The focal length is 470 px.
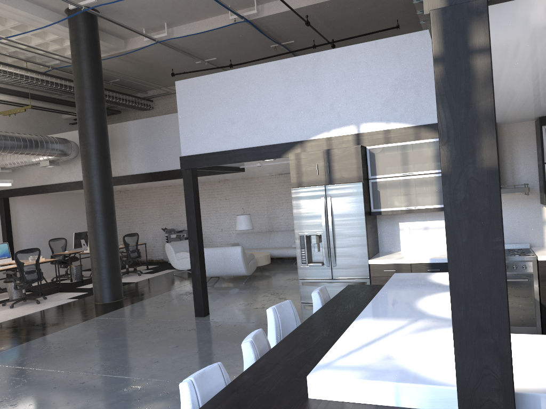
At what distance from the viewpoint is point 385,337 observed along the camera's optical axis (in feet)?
7.47

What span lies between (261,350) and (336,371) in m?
0.74

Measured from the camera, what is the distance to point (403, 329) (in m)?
2.37

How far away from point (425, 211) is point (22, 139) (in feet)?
22.7

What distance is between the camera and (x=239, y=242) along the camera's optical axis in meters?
12.9

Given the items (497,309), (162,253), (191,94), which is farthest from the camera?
(162,253)

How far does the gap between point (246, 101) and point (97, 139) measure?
11.8 feet

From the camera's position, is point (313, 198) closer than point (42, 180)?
Yes

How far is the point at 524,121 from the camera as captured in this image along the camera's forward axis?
5159 mm

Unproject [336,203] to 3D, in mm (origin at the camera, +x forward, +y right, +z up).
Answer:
(5400, 722, 93)

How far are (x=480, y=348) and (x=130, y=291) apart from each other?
915 cm

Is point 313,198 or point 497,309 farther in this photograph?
point 313,198

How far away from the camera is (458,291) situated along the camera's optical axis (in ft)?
4.68

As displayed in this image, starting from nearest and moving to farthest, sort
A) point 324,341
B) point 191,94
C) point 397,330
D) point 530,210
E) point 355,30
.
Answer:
1. point 397,330
2. point 324,341
3. point 530,210
4. point 191,94
5. point 355,30

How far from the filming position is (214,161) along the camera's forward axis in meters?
6.74

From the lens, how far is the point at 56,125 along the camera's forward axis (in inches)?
529

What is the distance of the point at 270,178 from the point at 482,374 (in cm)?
1153

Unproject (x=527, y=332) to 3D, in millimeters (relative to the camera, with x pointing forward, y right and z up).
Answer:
(4740, 2547, -1212)

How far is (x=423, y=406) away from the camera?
1.70 m

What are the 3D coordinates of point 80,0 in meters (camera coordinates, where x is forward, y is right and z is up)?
(8.32, -3.38, 3.73)

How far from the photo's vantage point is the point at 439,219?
18.5ft

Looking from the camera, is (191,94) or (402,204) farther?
(191,94)

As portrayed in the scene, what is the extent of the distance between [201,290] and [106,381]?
7.92ft
